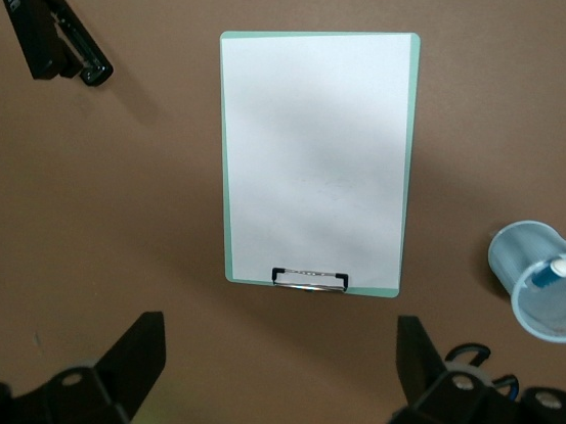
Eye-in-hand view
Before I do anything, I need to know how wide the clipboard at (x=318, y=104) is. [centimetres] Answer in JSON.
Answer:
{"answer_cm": 22.1}
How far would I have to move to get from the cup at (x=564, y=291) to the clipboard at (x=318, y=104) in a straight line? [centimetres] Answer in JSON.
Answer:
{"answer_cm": 33.2}
